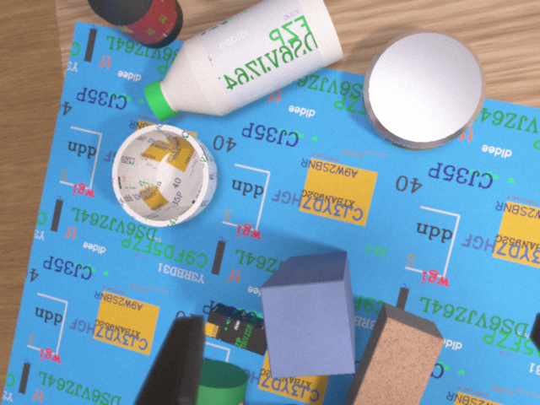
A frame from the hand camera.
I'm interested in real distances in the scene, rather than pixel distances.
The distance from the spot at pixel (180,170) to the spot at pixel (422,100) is 20.0 cm.
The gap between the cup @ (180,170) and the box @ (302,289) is 7.3 cm.
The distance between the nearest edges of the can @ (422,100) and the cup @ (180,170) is 12.1 cm.
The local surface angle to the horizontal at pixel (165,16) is 90 degrees.
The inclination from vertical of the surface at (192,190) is 90 degrees.
